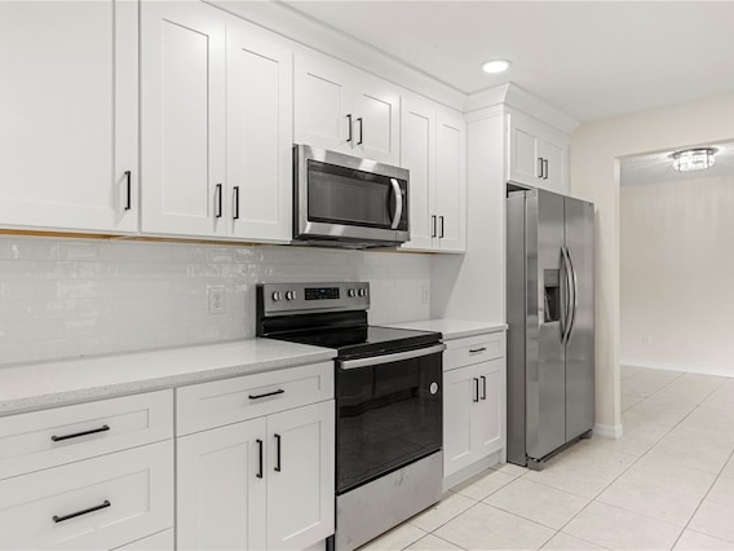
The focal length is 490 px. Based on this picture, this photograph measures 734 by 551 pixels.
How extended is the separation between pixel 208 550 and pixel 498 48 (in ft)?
8.87

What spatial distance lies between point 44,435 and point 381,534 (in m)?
1.61

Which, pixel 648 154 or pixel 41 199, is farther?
pixel 648 154

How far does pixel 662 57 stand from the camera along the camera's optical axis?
2.74m

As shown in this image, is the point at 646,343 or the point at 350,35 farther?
the point at 646,343

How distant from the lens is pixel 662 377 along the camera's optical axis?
19.3ft

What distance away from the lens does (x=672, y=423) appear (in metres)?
4.08

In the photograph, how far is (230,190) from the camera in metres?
2.11

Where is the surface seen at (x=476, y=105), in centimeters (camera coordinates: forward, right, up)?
(335, 75, 117)

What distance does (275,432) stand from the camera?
76.0 inches

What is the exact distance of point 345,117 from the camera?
259 centimetres

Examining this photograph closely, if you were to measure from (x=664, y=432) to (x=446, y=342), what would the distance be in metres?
2.35

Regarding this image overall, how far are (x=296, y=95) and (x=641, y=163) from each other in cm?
434

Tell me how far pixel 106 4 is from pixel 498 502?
115 inches

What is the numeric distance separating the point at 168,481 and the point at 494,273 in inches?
92.7

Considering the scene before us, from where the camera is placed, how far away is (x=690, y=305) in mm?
6143

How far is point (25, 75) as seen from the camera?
1.60m

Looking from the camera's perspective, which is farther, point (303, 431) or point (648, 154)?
point (648, 154)

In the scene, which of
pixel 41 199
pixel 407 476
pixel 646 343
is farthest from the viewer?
pixel 646 343

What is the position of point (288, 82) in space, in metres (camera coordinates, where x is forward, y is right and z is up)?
(2.33, -0.37, 0.92)

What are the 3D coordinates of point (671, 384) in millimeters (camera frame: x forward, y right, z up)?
(5479, 3442, -1234)

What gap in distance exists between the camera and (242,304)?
8.16 feet

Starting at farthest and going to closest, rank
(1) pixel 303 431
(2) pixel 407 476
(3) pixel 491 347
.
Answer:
(3) pixel 491 347
(2) pixel 407 476
(1) pixel 303 431
